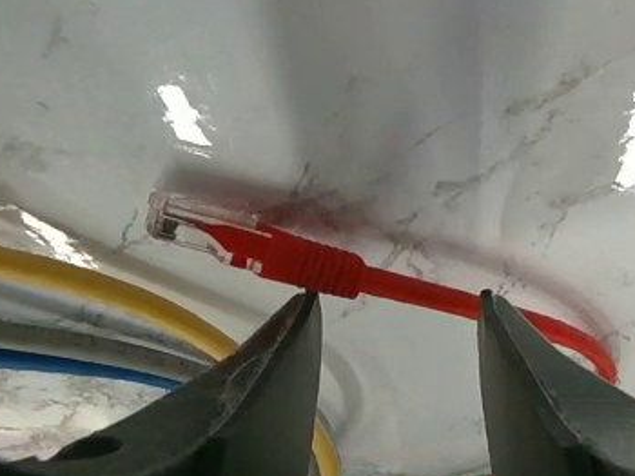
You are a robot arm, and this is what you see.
The distance of the surface at 367,371 from the surface at 405,129 is about 4.1 in.
The distance of the surface at 175,95 from the surface at 195,124 is about 0.3 in.
The distance of the surface at 322,193 from the surface at 80,226 is about 1.9 in.
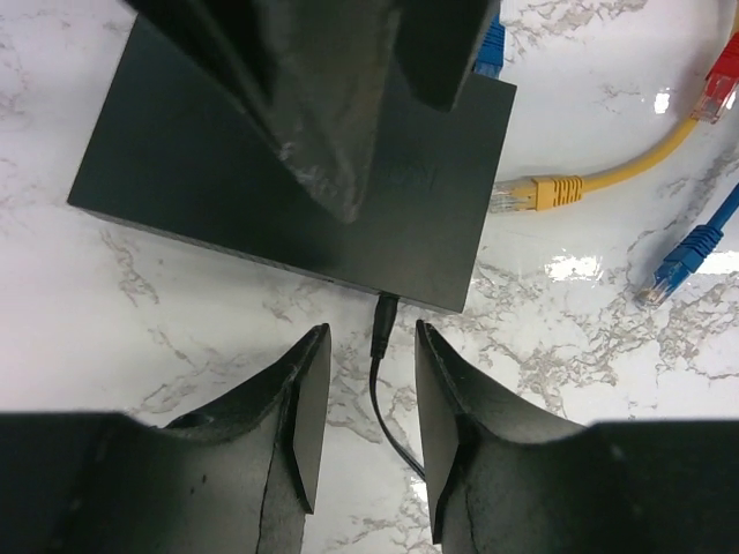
The distance of the surface at 495,536 from the surface at 94,75 is about 9.4 in.
The distance of the surface at 290,374 from the surface at 601,262 is about 6.6 in.
The distance of the surface at 396,172 from the surface at 181,364 is about 4.8 in.
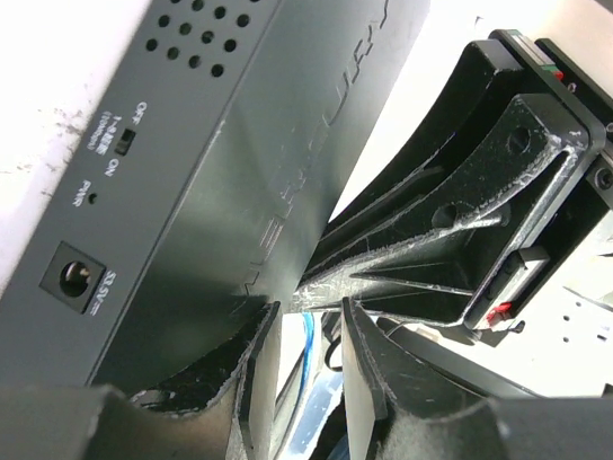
The distance of the surface at 550,108 from the surface at 269,323 is about 3.8 in.
The distance of the surface at 592,24 from the surface at 587,176 is about 1.7 in.
The distance of the surface at 298,197 from the surface at 293,418 is about 12.9 in.
